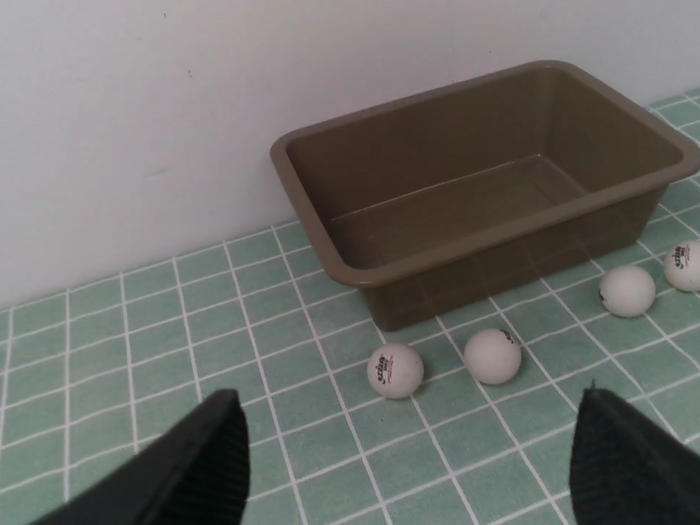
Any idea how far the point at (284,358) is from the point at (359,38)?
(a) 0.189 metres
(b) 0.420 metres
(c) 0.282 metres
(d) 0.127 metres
c
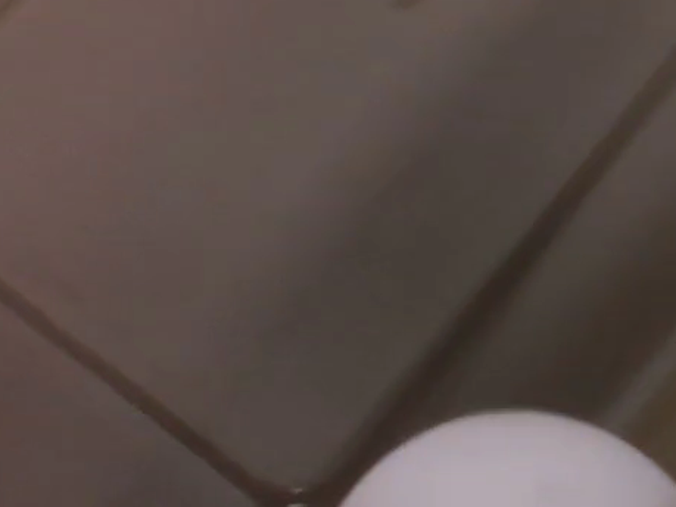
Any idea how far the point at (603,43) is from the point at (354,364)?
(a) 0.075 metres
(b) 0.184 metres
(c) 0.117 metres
a
